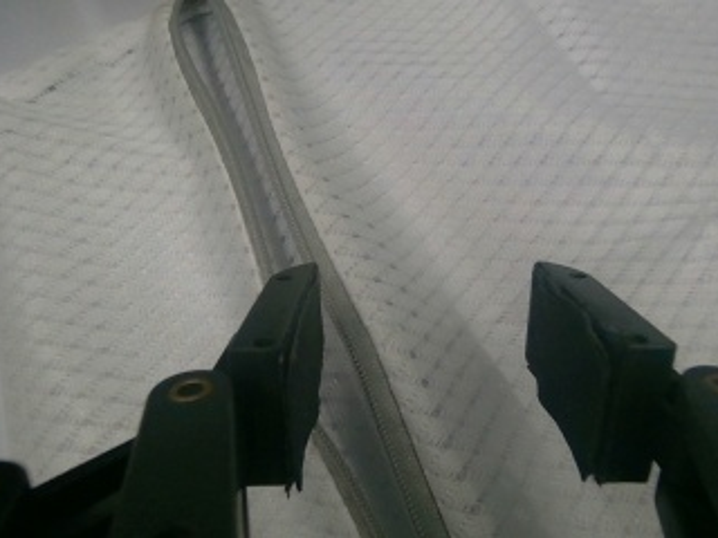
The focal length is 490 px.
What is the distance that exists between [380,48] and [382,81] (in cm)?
1.5

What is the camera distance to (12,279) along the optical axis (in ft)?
0.466

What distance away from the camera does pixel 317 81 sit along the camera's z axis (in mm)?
160

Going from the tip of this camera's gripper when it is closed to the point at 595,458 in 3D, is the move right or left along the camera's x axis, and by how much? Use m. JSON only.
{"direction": "right", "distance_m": 0.020}

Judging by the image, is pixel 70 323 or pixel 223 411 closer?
pixel 223 411

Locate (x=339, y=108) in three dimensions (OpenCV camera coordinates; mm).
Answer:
(-6, -51, 155)

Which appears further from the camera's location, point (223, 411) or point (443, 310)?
point (443, 310)

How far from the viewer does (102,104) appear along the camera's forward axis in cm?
16.3

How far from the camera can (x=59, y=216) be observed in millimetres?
148

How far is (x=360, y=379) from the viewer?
110 mm

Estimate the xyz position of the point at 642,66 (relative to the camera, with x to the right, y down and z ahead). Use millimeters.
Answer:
(93, -67, 154)

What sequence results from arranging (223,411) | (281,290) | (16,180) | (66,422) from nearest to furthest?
1. (223,411)
2. (281,290)
3. (66,422)
4. (16,180)

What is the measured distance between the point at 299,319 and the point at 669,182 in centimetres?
12.1

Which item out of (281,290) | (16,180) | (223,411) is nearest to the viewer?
(223,411)

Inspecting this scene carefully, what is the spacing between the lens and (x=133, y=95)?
0.536 ft

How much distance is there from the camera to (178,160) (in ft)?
0.501

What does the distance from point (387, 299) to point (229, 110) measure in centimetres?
8.2

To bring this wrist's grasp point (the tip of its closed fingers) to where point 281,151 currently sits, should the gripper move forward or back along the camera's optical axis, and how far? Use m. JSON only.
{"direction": "forward", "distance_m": 0.030}

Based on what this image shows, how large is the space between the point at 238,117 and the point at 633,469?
5.50 inches

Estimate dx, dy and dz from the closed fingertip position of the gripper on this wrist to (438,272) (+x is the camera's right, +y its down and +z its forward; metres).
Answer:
(0.007, -0.006, 0.020)

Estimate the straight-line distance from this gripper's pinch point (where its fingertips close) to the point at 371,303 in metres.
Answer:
0.013

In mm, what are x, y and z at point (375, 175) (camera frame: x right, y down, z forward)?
(5, -28, 144)

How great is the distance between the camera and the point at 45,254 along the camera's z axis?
0.473 ft

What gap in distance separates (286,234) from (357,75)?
0.216 feet

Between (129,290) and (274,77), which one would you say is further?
(274,77)

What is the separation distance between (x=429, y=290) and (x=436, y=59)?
0.082m

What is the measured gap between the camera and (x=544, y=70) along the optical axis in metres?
0.156
